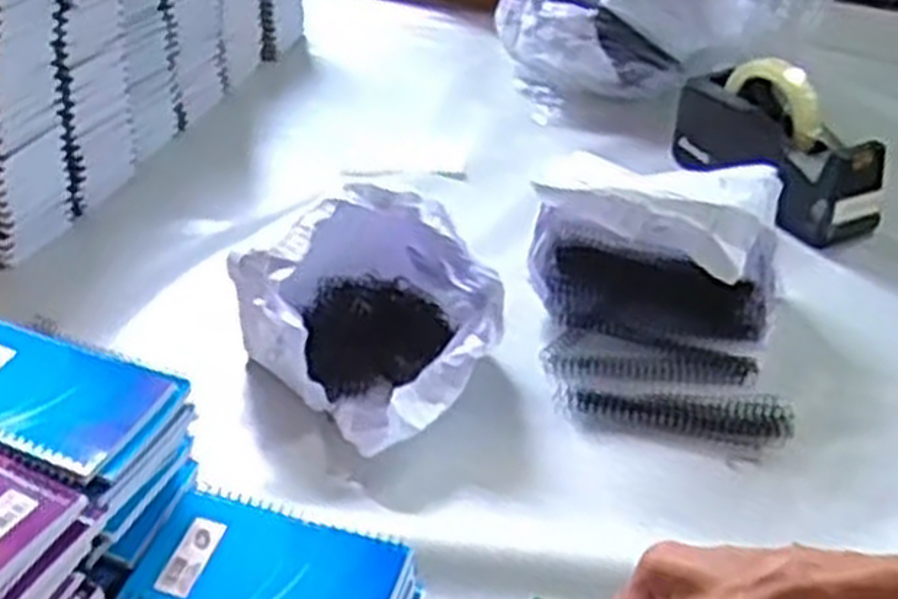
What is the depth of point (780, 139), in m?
1.015
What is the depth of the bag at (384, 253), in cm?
83.8
